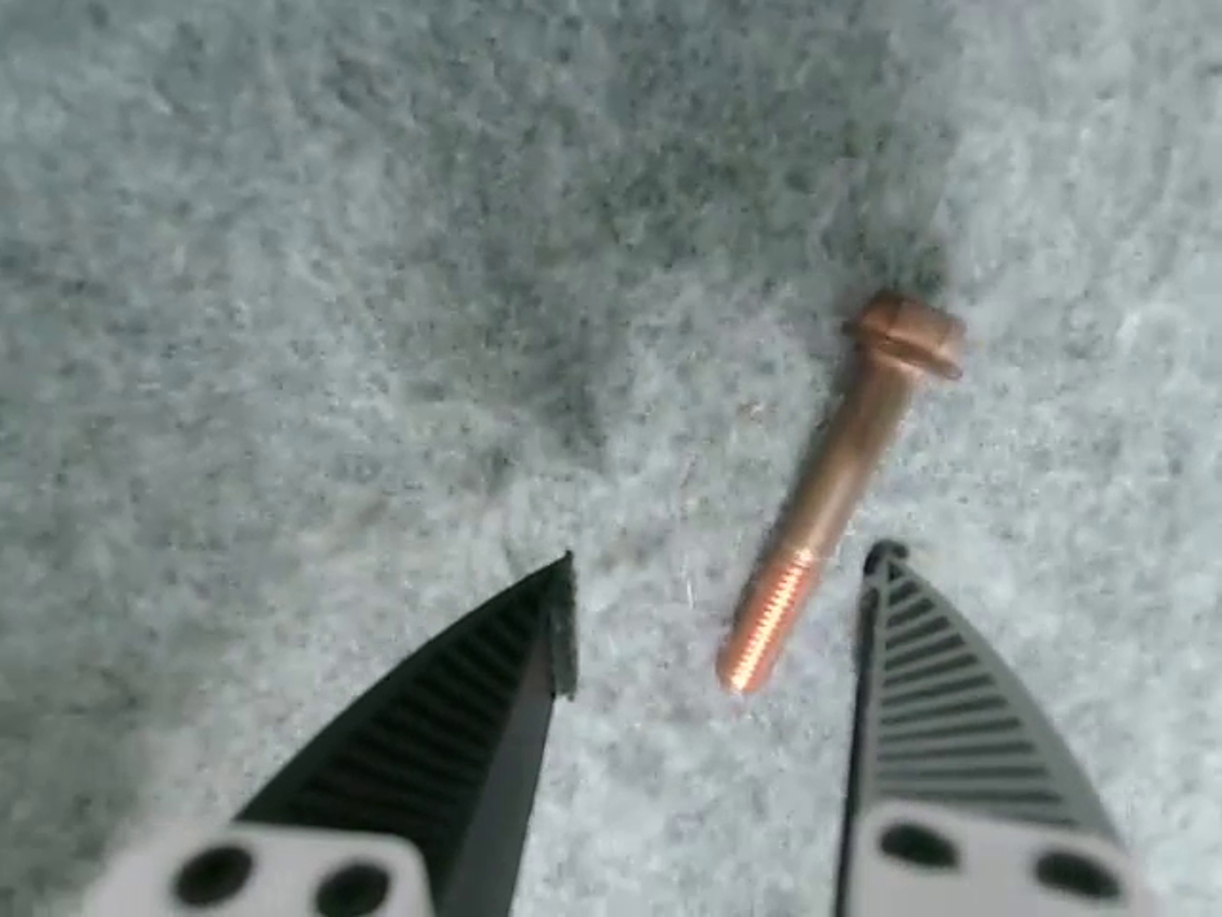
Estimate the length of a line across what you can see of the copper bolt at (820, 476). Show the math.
Real size ≈ 6.2 cm
Opposite edges: (735, 611), (928, 306)
Apparent size = √((928 - 735)² + (611 - 306)²) = 361 px
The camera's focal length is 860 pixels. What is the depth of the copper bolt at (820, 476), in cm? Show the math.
Depth = focal length · real size / apparent size = 860 · 6.2 / 361 = 14.8 cm
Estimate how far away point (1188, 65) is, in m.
0.151
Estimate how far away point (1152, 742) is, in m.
0.199
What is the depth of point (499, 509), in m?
0.140
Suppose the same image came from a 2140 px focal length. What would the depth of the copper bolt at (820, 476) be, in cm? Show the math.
Depth = focal length · real size / apparent size = 2140 · 6.2 / 361 = 36.8 cm
